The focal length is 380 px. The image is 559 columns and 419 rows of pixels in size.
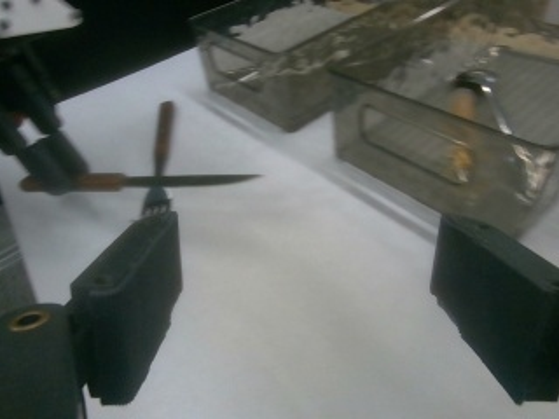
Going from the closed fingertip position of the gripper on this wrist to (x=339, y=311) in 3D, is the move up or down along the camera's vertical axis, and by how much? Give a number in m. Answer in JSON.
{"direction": "down", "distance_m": 0.052}

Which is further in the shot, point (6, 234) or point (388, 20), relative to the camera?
point (6, 234)

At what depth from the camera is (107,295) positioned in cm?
6.3

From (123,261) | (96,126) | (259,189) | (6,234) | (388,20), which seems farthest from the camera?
(6,234)

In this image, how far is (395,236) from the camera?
25.3 centimetres

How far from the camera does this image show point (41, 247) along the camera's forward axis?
291 mm

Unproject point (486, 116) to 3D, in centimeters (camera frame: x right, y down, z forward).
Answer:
(17.7, -8.0, 32.6)

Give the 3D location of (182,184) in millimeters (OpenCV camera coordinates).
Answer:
(-81, -21, 316)

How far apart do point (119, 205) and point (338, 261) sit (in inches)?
7.41

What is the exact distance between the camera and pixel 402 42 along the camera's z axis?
1.020ft

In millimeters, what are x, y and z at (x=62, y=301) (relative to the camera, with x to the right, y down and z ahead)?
(-146, 62, 251)

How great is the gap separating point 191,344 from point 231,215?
10.3 cm

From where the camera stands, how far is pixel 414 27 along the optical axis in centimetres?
31.3

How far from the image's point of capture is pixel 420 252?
24.1 cm

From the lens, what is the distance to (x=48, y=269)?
27.4 centimetres

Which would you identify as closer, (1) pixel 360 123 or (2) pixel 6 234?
(1) pixel 360 123

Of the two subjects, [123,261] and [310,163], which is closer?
[123,261]

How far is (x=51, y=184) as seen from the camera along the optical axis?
272mm

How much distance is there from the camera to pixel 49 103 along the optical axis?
278 millimetres

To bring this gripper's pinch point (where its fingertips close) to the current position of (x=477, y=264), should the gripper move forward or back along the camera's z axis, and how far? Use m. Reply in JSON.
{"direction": "back", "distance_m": 0.030}

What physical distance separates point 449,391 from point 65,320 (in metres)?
0.181

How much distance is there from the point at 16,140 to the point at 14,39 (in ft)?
0.219

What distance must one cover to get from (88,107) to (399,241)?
15.45 inches

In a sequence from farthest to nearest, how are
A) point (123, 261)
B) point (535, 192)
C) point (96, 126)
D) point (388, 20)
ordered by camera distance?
point (96, 126) → point (388, 20) → point (535, 192) → point (123, 261)

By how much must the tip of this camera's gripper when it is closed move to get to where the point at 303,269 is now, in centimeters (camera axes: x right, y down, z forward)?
(0.8, 3.2, 13.1)

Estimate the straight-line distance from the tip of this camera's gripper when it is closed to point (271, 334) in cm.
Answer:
12.2

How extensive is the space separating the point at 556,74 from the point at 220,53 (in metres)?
0.321
